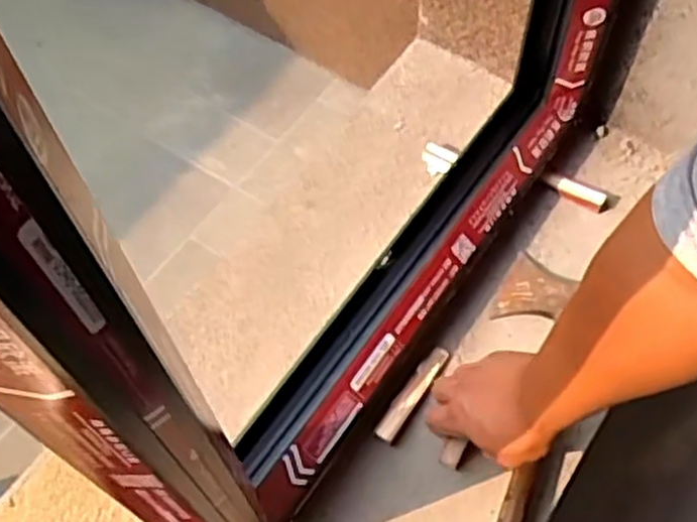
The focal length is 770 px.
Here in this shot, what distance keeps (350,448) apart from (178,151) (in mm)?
1655

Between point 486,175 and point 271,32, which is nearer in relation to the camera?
point 486,175

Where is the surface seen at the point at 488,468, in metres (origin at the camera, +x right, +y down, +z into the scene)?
(0.141, 0.208, 0.772)

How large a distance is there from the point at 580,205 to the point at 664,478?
0.692 metres

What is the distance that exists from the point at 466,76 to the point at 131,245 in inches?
45.48

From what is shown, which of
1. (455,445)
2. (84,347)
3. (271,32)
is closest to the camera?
(84,347)

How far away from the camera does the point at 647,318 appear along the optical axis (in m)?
0.463

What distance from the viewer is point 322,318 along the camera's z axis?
0.858m

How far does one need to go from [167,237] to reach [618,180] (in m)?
1.313

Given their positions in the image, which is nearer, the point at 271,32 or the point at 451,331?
the point at 451,331

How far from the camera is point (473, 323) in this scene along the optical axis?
850 millimetres

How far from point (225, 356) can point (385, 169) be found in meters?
0.307

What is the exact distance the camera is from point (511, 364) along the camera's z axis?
70.3 centimetres

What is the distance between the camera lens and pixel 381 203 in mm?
930

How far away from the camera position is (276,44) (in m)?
2.326

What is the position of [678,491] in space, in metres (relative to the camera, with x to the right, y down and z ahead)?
(0.590, 0.412, 1.372)

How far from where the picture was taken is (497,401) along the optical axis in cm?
68.0

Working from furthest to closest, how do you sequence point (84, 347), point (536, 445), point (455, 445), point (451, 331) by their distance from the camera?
point (451, 331), point (455, 445), point (536, 445), point (84, 347)

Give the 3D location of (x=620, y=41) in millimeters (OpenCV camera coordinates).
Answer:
(301, -243, 850)

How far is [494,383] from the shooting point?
69.1 cm

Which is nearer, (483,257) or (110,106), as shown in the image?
(483,257)

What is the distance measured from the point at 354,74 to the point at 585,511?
1.425 m

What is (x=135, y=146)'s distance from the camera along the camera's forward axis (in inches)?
84.75
